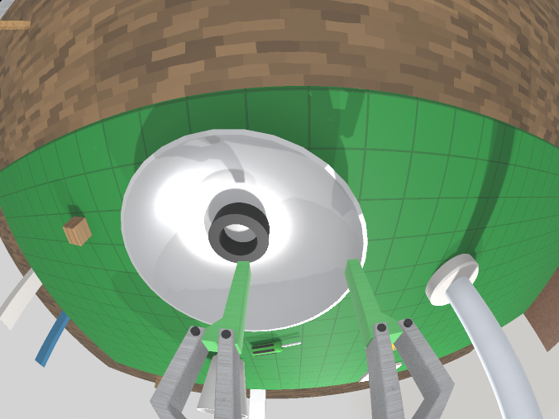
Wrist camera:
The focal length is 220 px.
Prompt: Tell me the distance between the camera and the bowl at pixel (263,181).
a: 17.0 centimeters b: 11.0 centimeters
Response: a

Prompt: Which one's nearer, the point at (389,229) or the screwdriver at pixel (269,348)?
a: the point at (389,229) b: the screwdriver at pixel (269,348)
Response: a

Prompt: What's the camera depth reading for the point at (83,230)?
a: 32.9 centimeters b: 18.8 centimeters
Response: b

